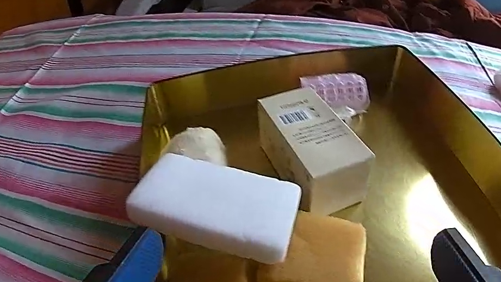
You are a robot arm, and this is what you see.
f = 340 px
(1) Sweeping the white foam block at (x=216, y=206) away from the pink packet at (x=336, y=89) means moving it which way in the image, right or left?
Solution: Left
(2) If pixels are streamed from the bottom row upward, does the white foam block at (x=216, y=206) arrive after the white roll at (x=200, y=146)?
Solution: No
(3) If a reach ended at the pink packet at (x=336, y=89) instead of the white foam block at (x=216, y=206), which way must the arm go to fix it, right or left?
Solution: Left
